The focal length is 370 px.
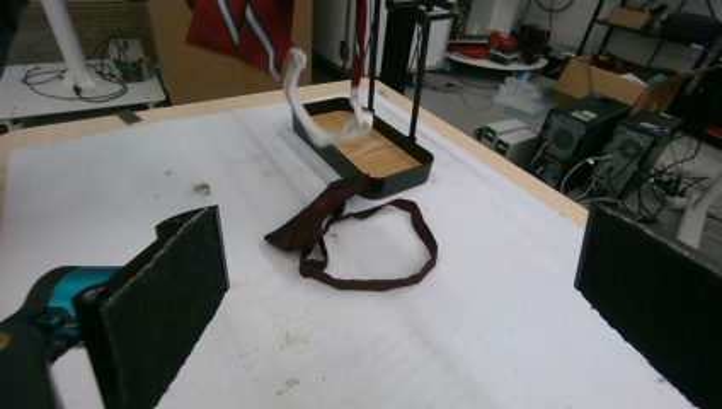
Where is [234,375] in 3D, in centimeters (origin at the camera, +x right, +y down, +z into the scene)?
(-8.5, 11.5, 24.6)

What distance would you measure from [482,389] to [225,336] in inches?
7.29

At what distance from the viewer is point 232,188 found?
404 mm

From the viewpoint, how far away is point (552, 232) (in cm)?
39.3

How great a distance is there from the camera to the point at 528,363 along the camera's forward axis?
0.272 meters

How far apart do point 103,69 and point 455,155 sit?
7.934 ft

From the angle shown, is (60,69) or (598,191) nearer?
(598,191)

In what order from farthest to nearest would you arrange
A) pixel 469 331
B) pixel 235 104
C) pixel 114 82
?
1. pixel 114 82
2. pixel 235 104
3. pixel 469 331

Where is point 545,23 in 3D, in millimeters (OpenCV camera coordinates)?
(1465, -1435, 2921)

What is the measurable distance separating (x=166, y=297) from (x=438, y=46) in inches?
101.17

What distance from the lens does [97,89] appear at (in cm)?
195.2

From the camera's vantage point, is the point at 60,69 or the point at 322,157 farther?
the point at 60,69

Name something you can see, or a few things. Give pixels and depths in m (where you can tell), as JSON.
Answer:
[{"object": "wooden floor", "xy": [383, 162], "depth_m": 0.455}, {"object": "lifted tie", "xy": [247, 28]}]

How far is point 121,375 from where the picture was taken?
0.054 metres

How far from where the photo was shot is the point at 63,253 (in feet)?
1.030

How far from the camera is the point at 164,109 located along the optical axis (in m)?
0.556

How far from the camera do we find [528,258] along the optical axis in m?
0.359

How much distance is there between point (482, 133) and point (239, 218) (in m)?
1.820
